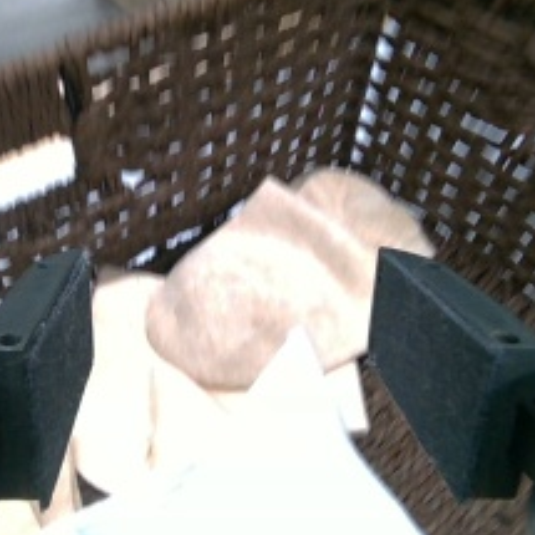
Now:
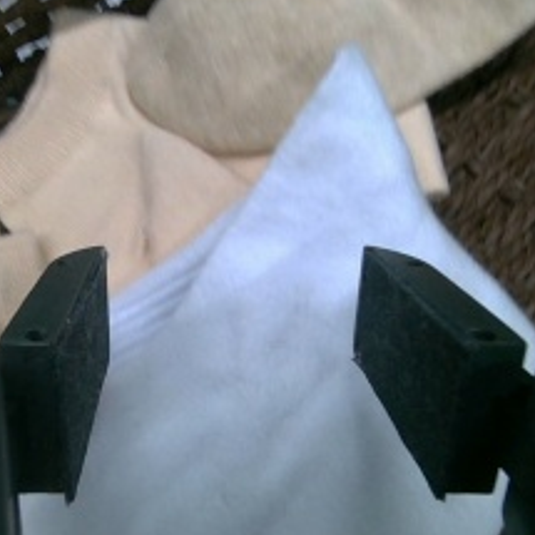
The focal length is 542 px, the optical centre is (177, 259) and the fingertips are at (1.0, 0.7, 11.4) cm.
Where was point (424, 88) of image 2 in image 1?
[354, 352]
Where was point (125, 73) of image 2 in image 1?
[145, 321]
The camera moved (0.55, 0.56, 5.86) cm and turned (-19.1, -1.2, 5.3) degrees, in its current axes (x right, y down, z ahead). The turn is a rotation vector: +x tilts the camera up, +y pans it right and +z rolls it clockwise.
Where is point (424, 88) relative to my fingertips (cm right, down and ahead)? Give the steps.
Match in image 1: (354, 352)
Lens distortion: small
Corrected for the turn = (354, 352) rotated by (19.1, 1.2, -5.3) degrees = (367, 152)
Parallax in y = 152 - 88 = 64 px
Pixels from centre = 152 - 259 = -107 px
Depth = (focal length * move down - pixels from centre * move ahead) / parallax = (542 * 0.56 - (-107) * 5.86) / 64 = (303.52 - (-627.02)) / 64 = 930.54 / 64 = 14.5 cm
Right of the camera = (x - centre x) * depth / focal length = (424 - 177) * 14.5 / 542 = 6.6 cm
Down from the camera = (y - centre y) * depth / focal length = (88 - 259) * 14.5 / 542 = -4.6 cm
Offset = (right, down, depth) - fingertips = (6.6, -4.6, 14.5) - (1.0, 0.7, 11.4) = (5.6, -5.3, 3.1) cm
Would closing now pinch that exact spot? no
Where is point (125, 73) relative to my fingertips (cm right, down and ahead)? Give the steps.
Match in image 1: (145, 321)
Lens distortion: small
Corrected for the turn = (145, 321) rotated by (19.1, 1.2, -5.3) degrees = (153, 141)
Parallax in y = 141 - 73 = 68 px
Pixels from centre = 141 - 259 = -118 px
Depth = (focal length * move down - pixels from centre * move ahead) / parallax = (542 * 0.56 - (-118) * 5.86) / 68 = (303.52 - (-691.48)) / 68 = 995 / 68 = 14.6 cm
Right of the camera = (x - centre x) * depth / focal length = (125 - 177) * 14.6 / 542 = -1.4 cm
Down from the camera = (y - centre y) * depth / focal length = (73 - 259) * 14.6 / 542 = -5.0 cm
Offset = (right, down, depth) - fingertips = (-1.4, -5.0, 14.6) - (1.0, 0.7, 11.4) = (-2.4, -5.7, 3.2) cm
Would closing now pinch that exact spot? no
